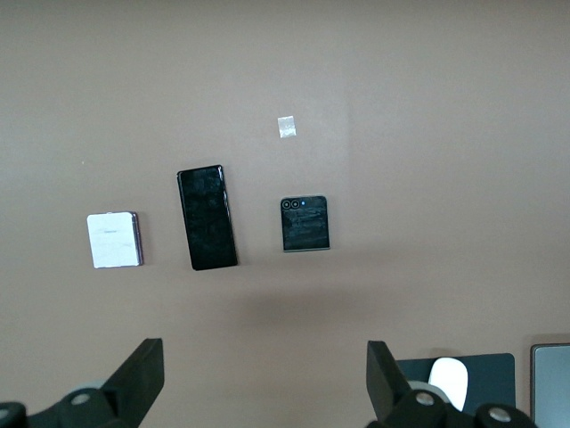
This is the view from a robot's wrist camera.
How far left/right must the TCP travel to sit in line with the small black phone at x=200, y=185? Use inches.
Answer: It's 4.9 in left.
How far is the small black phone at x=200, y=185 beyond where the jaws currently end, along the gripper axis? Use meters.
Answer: 0.376 m ahead.
